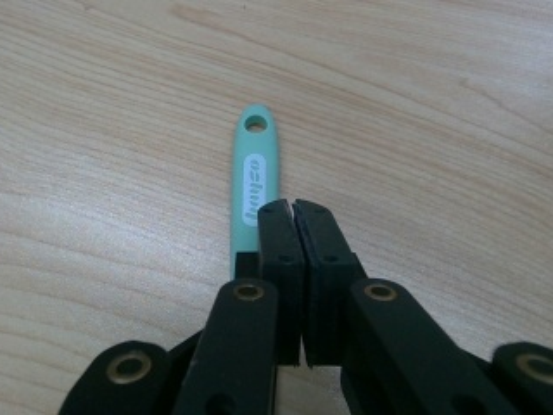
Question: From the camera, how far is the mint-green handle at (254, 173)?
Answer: 119 mm

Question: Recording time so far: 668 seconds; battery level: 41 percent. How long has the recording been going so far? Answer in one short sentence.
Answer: The recording has been going for 668 seconds.

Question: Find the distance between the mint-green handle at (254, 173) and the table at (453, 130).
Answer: 73 mm

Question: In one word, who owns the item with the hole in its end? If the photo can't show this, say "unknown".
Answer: Unknown

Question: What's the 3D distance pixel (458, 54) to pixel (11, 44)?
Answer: 177 mm

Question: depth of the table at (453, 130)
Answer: 135 mm

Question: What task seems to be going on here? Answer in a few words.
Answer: Probably reaching for a handled item

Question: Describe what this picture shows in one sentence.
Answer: A black gripper is over a light wood-grain surface, partly covering a mint-green handle with a hole in its end and a white label.

